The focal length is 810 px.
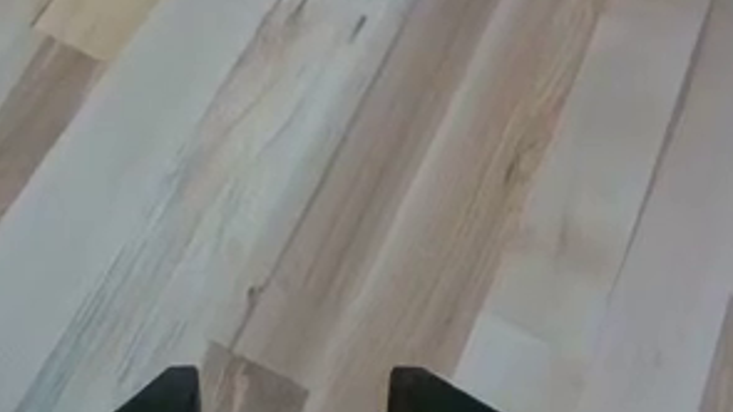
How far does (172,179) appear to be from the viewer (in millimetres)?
310

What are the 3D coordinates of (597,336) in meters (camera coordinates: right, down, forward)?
(0.086, 0.050, 0.324)

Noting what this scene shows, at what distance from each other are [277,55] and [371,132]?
5.3cm

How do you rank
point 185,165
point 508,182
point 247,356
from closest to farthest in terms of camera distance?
1. point 247,356
2. point 185,165
3. point 508,182

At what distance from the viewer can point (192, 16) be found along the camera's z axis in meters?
0.35

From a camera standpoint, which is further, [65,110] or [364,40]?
[364,40]

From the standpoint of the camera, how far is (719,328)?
13.30 inches

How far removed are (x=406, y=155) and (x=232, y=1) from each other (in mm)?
103

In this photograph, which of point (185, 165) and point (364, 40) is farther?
point (364, 40)

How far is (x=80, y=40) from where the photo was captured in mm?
328

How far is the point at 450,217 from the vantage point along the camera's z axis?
33.2 centimetres

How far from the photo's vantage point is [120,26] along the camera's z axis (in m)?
0.34

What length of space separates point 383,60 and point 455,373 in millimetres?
139

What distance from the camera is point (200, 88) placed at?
0.33m

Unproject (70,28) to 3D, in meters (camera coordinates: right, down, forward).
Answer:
(-0.125, -0.076, 0.330)

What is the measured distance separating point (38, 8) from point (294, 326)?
6.89 inches

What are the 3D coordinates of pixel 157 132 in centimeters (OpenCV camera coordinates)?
(-8.4, -3.0, 31.8)

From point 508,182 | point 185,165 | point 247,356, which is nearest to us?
point 247,356

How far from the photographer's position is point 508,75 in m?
0.37

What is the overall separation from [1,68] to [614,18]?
10.82 inches

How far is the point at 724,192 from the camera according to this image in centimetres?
36.9

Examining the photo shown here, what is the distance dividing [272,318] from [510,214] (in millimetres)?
108
